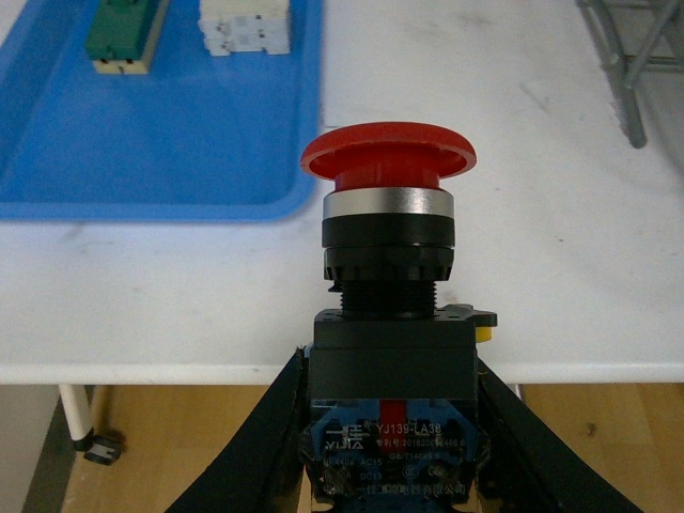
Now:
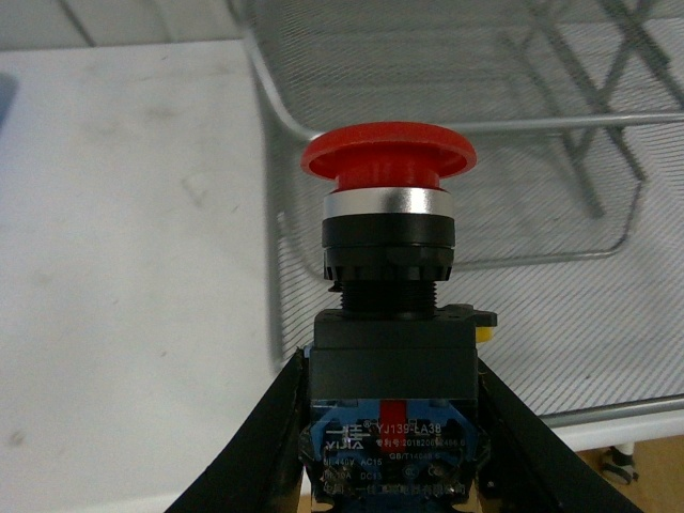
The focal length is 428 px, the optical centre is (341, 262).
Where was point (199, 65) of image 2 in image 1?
out of view
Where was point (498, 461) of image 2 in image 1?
on the gripper
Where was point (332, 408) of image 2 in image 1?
moved
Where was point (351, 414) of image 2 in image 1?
moved
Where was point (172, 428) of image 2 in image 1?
[297, 305]
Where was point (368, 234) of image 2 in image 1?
moved
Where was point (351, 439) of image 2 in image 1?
moved
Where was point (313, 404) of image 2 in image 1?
on the gripper
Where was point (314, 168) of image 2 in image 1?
on the gripper
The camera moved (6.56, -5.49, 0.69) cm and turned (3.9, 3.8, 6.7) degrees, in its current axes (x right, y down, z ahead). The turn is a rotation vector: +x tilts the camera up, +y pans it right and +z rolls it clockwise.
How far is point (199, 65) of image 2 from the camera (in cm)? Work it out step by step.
In image 1: out of view, so can't triangulate
Depth ≈ 46.0 cm
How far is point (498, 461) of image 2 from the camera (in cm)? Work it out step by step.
In image 1: it moves with the camera, so can't triangulate
Depth ≈ 7.4 cm
